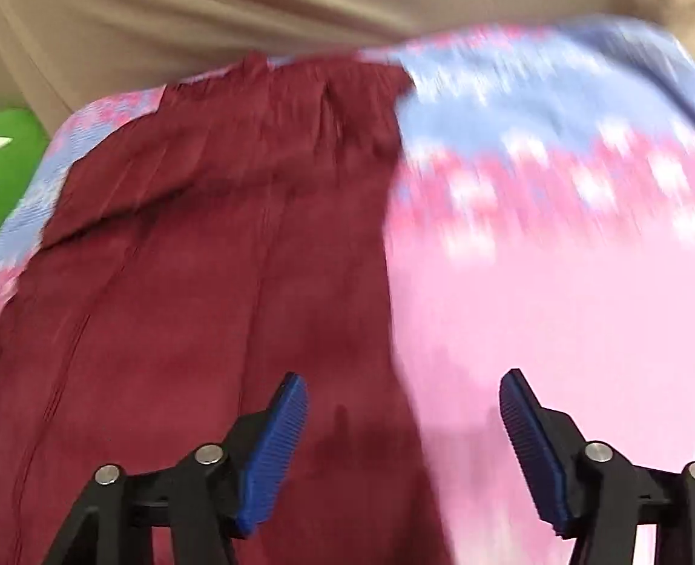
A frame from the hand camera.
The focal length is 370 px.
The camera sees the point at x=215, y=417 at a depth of 189 mm.
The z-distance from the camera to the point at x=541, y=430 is 76 mm.
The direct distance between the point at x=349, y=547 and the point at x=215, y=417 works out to 99 mm.
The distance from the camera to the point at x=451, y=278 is 253 mm.
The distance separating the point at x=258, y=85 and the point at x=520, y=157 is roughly 328 mm.
